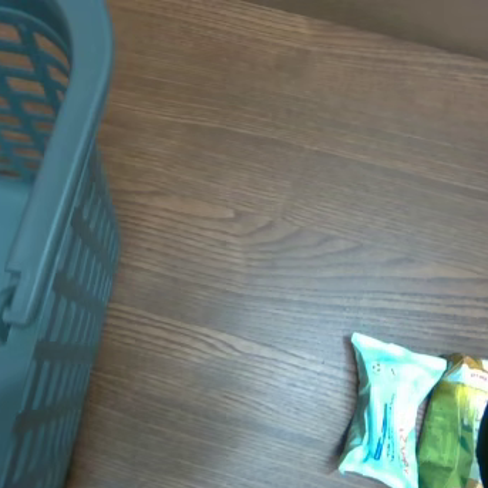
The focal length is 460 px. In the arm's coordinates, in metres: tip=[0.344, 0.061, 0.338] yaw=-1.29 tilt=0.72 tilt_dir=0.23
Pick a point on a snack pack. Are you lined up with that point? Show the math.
Snack pack: pixel (401, 372)
Going straight down, the gripper lands at: (211, 391)
Offset right in the picture ≈ 0.172 m
Offset up in the picture ≈ 0.018 m
Picture right, in the arm's axes = (cos(yaw), sin(yaw)) = (cos(-1.29), sin(-1.29)) = (0.277, -0.961)
Picture up, in the arm's axes = (-sin(yaw), cos(yaw)) = (0.961, 0.277)
Move = offset right × picture right + offset up × picture up = 0.172 × (0.277, -0.961) + 0.018 × (0.961, 0.277) = (0.065, -0.160) m
New position = tip + move = (0.344, 0.061) + (0.065, -0.160) = (0.409, -0.099) m
Distance to move = √(0.065² + (-0.160)²) = 0.173 m
Lined up (within 0.02 m)? 0.173 ≥ 0.02, so no
